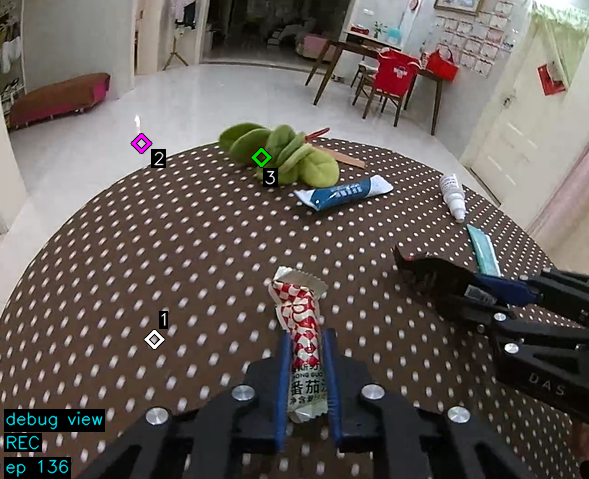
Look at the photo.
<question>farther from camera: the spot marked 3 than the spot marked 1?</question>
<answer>yes</answer>
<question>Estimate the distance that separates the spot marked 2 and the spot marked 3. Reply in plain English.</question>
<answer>The straight-line distance between the spot marked 2 and the spot marked 3 is 73.7 inches.</answer>
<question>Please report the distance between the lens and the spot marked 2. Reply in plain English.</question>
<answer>Looking through the camera, the spot marked 2 is about 65.6 inches away.</answer>
